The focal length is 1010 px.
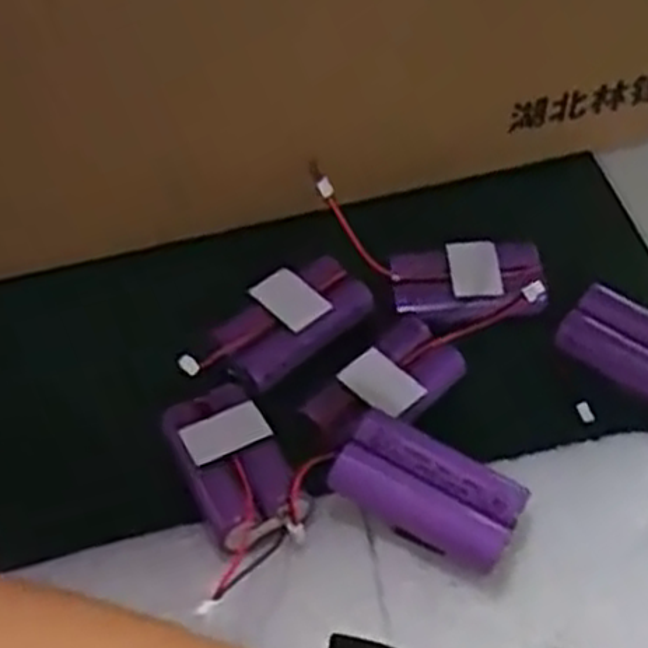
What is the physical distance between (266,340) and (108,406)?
14.9cm

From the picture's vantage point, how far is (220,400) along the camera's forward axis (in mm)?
383

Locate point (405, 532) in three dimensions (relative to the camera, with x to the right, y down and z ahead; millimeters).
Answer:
(28, 73, 349)

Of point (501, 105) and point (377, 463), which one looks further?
point (501, 105)

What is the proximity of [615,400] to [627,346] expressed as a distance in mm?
24

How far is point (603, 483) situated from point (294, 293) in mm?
144

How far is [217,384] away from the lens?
1.283 feet

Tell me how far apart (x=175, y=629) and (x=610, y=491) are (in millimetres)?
167

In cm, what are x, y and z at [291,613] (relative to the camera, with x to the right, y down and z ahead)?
(-1.1, 9.8, 33.6)

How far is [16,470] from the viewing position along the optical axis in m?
0.542

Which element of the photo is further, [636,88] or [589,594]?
[636,88]

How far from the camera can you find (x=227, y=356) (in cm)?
40.1

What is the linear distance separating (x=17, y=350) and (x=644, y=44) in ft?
1.057

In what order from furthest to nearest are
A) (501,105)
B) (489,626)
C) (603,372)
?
(501,105)
(603,372)
(489,626)

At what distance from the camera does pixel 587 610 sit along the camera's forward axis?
33.2 centimetres

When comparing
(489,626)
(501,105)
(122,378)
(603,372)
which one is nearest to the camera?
(489,626)

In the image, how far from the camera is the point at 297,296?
0.410 m

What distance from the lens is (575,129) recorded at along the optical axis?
47.7 centimetres

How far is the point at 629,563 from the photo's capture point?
343mm

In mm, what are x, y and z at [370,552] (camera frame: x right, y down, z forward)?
(16, 80, 347)

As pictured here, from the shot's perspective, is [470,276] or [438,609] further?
[470,276]

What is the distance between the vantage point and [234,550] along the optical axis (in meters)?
0.345

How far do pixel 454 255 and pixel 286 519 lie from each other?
0.144 meters
